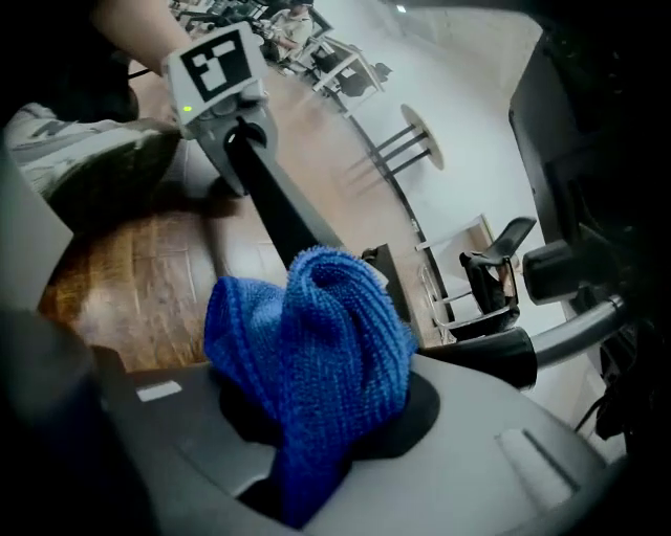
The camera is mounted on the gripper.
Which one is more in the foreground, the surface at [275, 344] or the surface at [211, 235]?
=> The surface at [275, 344].
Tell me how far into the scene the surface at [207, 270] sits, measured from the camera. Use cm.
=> 17 centimeters.
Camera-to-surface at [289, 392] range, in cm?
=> 5 centimeters.
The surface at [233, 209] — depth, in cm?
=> 22 centimeters.
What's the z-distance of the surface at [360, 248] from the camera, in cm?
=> 51 centimeters.
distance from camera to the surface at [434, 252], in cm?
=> 214 centimeters.
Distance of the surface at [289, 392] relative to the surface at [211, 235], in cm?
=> 22 centimeters.
